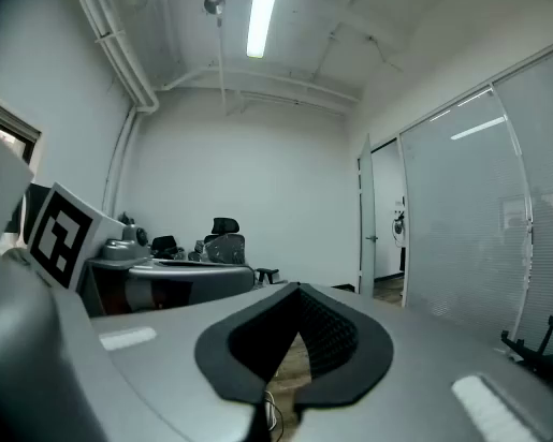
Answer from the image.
(1) Tell me how far into the scene the surface at (221,175) sits, measured from the camera. [cm] A rough figure will do.
Solution: 235
(2) Tell me how far into the scene the surface at (258,171) sits, measured from the camera. [cm] A rough figure will do.
Solution: 242
(3) Tell me how far into the scene the surface at (270,144) sits, measured from the camera. [cm] A rough figure will do.
Solution: 247
(4) Tell me how far into the scene the surface at (419,267) sits, measured from the camera. [cm] A rough figure will do.
Solution: 133
(5) Tell me how far into the scene the surface at (354,191) sits, measured from the camera. [cm] A rough figure will do.
Solution: 253
(6) Tell me how far into the scene the surface at (294,166) sits, measured from the camera. [cm] A rough figure will do.
Solution: 251
(7) What distance is the surface at (307,145) from the camera at (cm)? A rough figure will do.
Solution: 257
